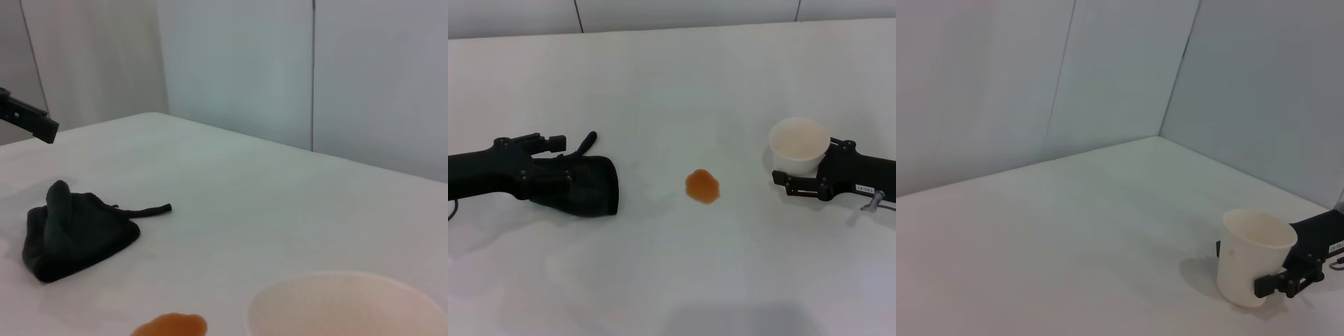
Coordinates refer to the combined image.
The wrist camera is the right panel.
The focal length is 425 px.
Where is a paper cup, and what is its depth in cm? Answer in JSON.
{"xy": [1252, 262], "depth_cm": 41.2}
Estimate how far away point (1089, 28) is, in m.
0.617
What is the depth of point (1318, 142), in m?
0.795
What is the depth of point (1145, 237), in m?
0.510
